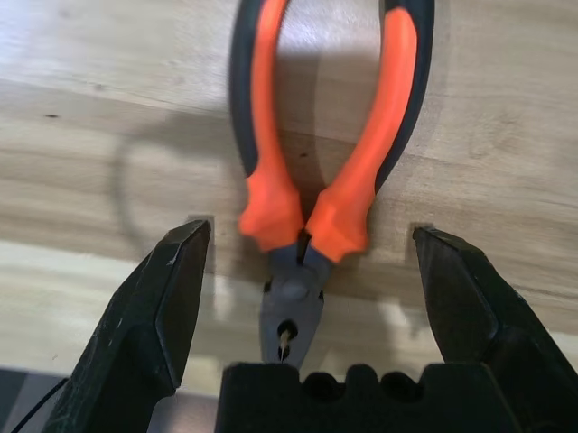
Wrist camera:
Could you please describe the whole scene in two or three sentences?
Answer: A pair of pliers with orange and black handles lies on a light wooden surface, with its metal jaws pointing towards the bottom of the view. Black gripper fingers reach in from the lower left and lower right, and a dark part of the gripper sits at the bottom edge. Soft reflections and shadows fall across the wood.
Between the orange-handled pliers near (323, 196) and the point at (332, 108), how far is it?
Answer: 0.028 meters or so.
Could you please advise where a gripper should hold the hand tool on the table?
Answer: By its padded handles.
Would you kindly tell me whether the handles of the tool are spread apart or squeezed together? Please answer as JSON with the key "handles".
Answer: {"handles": "spread apart"}
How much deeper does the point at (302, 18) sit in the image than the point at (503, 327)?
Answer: 0.030 meters farther.
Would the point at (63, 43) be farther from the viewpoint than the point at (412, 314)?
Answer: No.
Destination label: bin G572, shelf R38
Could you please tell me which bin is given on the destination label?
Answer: Bin G572
